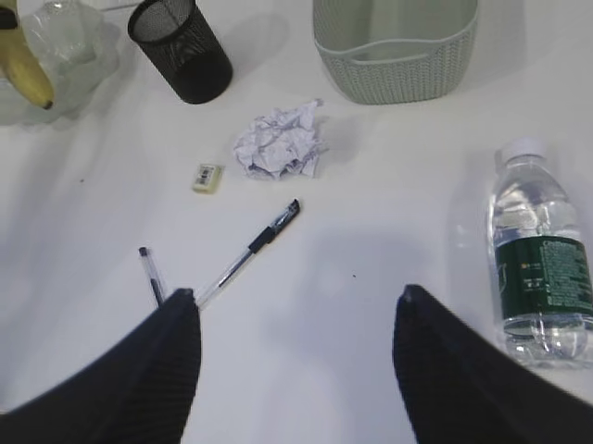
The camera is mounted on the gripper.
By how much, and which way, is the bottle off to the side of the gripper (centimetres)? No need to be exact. right by 17
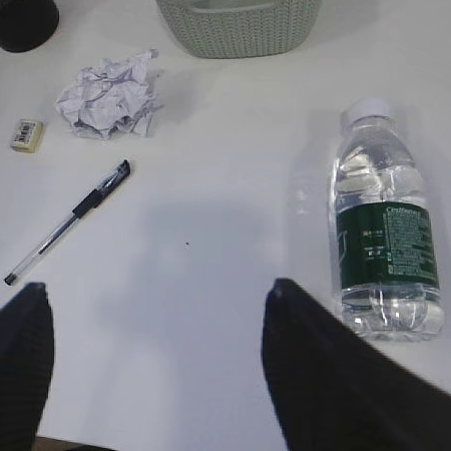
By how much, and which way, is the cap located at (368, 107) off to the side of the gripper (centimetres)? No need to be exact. right by 17
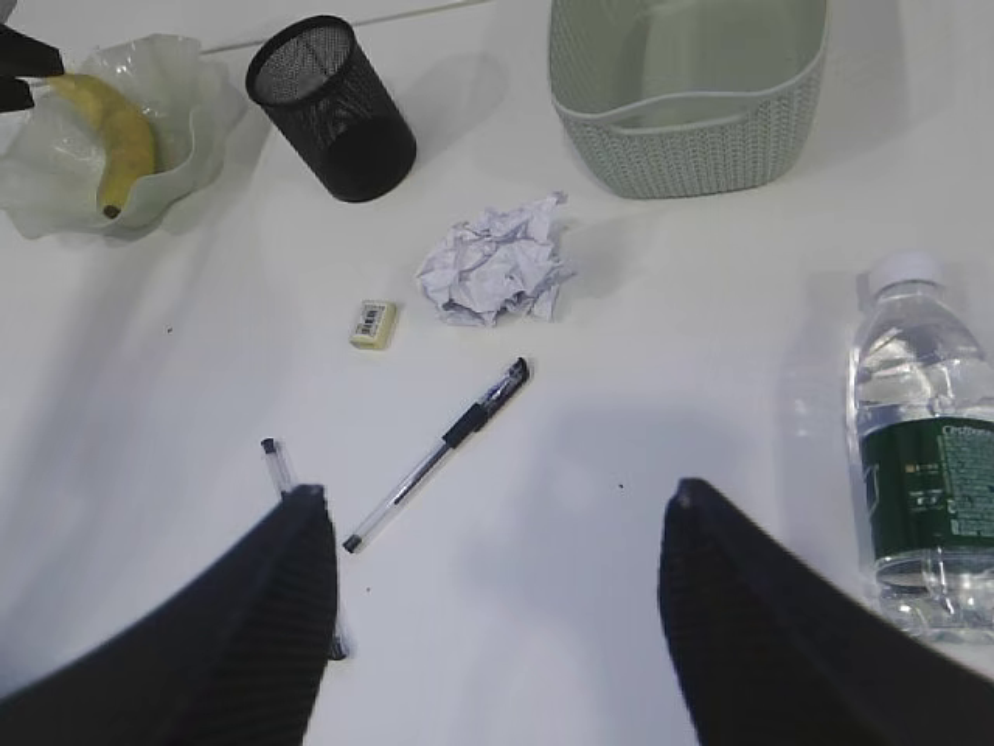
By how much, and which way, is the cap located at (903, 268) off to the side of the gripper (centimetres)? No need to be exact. right by 20
